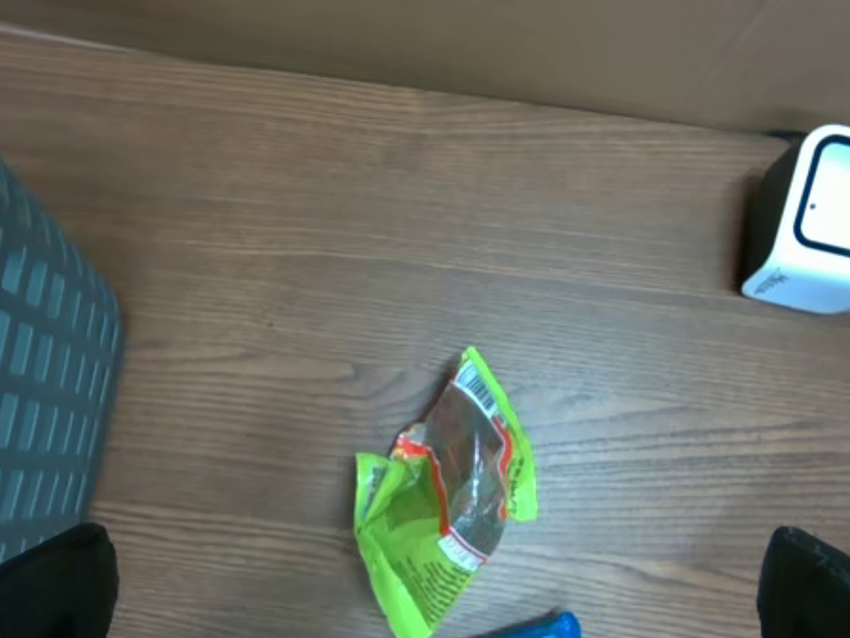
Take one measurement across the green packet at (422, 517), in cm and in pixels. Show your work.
Physical size ≈ 14.3 cm
Endpoints: (368, 571), (518, 424)
Apparent size = √((518 − 368)² + (571 − 424)²) = 210 px
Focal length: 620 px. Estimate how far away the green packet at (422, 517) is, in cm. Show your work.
Depth = focal length × physical size ÷ apparent size = 620 × 14.3 ÷ 210 = 42.2 cm
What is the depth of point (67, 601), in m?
0.08
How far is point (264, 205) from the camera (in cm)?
51.4
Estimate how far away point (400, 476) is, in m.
0.43
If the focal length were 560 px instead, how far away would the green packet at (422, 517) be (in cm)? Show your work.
Depth = focal length × physical size ÷ apparent size = 560 × 14.3 ÷ 210 = 38.1 cm
